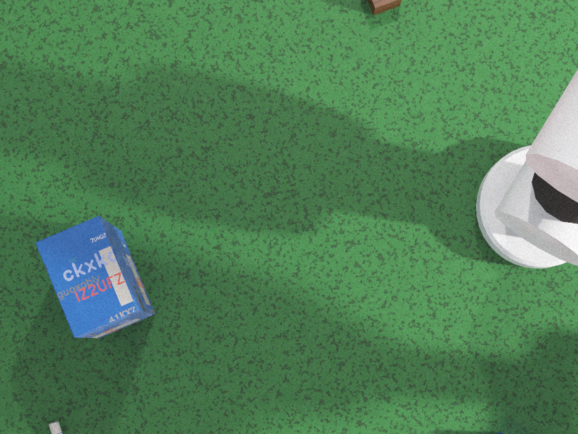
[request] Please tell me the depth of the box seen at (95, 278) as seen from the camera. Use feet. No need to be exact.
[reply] 4 feet
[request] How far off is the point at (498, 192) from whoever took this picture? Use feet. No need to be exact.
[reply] 4 feet
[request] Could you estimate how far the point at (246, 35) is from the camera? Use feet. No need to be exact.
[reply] 5 feet
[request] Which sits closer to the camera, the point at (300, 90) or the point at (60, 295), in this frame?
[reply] the point at (60, 295)
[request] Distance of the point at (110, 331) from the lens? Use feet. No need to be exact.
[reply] 4 feet
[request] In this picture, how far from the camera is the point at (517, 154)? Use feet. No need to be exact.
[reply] 4 feet
